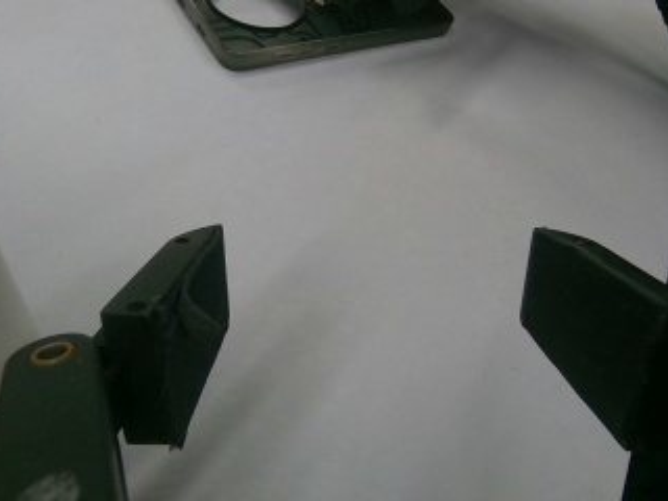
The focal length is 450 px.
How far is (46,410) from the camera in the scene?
0.05 m

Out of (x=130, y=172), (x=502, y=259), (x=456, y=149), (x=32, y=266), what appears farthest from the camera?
(x=456, y=149)

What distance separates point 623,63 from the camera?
13.50 inches

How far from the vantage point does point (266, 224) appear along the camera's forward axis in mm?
179

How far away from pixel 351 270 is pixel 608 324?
108mm

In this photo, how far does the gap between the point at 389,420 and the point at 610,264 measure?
3.69 inches

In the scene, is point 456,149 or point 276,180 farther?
point 456,149

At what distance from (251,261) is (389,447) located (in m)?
0.08

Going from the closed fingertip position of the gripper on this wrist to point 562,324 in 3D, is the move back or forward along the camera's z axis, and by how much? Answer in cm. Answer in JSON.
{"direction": "back", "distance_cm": 2.0}

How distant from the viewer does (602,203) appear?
24.7cm

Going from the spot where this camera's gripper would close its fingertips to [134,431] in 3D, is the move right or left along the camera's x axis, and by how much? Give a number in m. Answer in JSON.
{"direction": "left", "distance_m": 0.041}

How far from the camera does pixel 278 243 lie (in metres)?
0.18

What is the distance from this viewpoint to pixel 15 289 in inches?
5.43

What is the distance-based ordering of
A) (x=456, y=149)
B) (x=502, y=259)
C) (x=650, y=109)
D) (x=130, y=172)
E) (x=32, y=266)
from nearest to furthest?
(x=32, y=266) < (x=130, y=172) < (x=502, y=259) < (x=456, y=149) < (x=650, y=109)

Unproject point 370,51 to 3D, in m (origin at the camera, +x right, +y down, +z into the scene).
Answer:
(0.021, -0.116, 0.262)

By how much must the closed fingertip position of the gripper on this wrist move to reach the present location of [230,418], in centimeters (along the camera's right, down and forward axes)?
(-4.1, 4.5, 2.5)

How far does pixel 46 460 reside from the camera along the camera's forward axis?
4.7 centimetres

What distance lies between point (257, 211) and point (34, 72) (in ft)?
0.37

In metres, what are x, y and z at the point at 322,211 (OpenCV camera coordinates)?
(-0.005, -0.016, 0.191)

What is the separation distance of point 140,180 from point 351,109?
11.1cm

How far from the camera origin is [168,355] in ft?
0.23

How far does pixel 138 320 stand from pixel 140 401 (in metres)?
0.01

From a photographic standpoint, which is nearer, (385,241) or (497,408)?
(497,408)

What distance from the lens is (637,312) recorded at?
74 mm

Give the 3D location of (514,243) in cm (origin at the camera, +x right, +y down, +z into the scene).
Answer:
(8.5, -0.3, 21.3)

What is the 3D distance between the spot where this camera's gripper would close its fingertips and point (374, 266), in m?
0.07

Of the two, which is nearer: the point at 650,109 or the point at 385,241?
the point at 385,241
